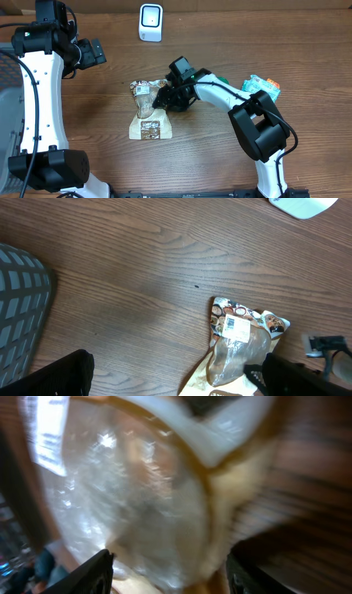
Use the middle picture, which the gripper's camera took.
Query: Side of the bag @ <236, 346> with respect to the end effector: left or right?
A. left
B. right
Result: B
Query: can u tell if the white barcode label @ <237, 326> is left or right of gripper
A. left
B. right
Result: B
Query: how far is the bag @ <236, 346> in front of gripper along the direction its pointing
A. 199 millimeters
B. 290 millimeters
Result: A
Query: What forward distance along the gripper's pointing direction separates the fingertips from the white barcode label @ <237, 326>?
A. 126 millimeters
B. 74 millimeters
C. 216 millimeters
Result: C
